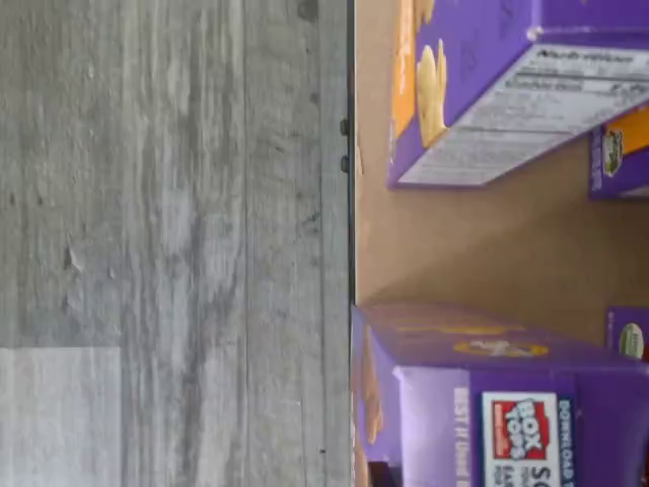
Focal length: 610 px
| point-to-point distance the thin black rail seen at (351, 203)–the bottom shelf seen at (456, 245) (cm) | 5.9 |
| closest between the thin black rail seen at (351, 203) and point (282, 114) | thin black rail seen at (351, 203) |
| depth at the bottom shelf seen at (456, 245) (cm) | 31.8 |
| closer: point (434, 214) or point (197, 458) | point (434, 214) |
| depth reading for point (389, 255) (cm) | 31.7 |
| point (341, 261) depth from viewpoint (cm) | 38.5 |
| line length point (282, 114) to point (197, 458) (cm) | 21.9 |
